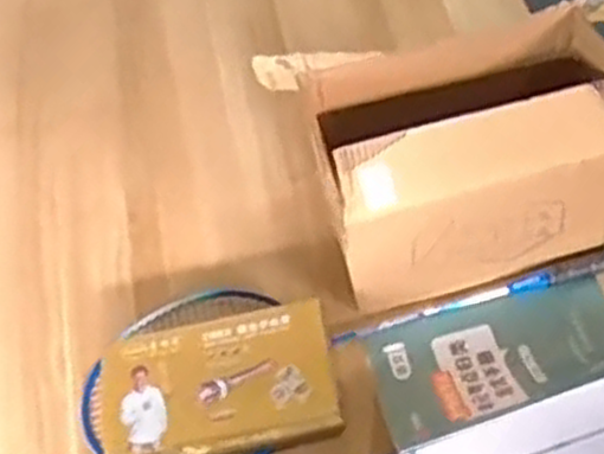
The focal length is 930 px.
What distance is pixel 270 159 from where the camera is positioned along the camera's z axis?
109.5 centimetres

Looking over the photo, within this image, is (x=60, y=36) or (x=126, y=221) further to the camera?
(x=60, y=36)

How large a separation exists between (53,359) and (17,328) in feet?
0.189

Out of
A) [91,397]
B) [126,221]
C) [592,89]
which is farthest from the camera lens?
[126,221]

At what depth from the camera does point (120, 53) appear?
1237 millimetres

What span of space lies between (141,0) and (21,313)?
0.474 m

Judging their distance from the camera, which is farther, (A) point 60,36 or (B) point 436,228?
(A) point 60,36

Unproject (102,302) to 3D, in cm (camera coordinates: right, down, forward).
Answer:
(-21.3, 8.2, 104.5)

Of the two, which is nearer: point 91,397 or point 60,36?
point 91,397

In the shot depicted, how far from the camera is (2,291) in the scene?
1.074 m

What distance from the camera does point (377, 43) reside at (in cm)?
123.5

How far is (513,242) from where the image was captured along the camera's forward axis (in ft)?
3.054

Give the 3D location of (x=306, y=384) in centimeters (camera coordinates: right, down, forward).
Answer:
(0.5, 14.8, 88.0)

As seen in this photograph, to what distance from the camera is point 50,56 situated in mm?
1256

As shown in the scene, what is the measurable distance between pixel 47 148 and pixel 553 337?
63.7 cm

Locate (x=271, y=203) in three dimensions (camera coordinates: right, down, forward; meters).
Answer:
(-0.033, -0.027, 1.096)

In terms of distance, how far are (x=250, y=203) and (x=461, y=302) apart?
27.8 cm

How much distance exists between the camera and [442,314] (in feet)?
3.170

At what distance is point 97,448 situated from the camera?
95.9 centimetres

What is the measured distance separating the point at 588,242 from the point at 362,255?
11.16 inches

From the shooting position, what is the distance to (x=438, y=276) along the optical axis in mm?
946

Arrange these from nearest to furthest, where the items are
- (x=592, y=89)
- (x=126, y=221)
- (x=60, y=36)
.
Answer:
(x=592, y=89) → (x=126, y=221) → (x=60, y=36)

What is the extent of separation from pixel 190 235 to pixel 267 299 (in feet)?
0.412
